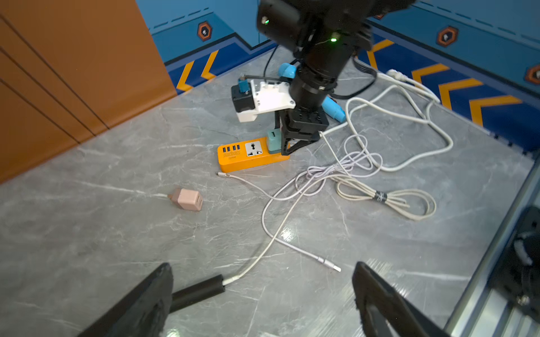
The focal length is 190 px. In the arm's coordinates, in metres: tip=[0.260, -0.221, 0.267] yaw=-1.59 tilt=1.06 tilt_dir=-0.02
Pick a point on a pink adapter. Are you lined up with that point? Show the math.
Pink adapter: pixel (186, 199)
Spot straight below the gripper: (264, 292)
Offset right in the picture ≈ -0.140 m
Offset up in the picture ≈ 0.133 m
Picture right, in the arm's axes = (cos(yaw), sin(yaw)) = (cos(-1.59), sin(-1.59)) = (-0.019, -1.000)
Picture up, in the arm's axes = (-sin(yaw), cos(yaw)) = (1.000, -0.019)
Move = offset right * picture right + offset up * picture up = -0.140 * (-0.019, -1.000) + 0.133 * (1.000, -0.019) = (0.136, 0.137) m
New position = tip + move = (0.260, -0.221) + (0.136, 0.137) = (0.396, -0.084) m
Distance to move = sqrt(0.136^2 + 0.137^2) = 0.193 m
Lined up (within 0.02 m)? 0.193 >= 0.02, so no
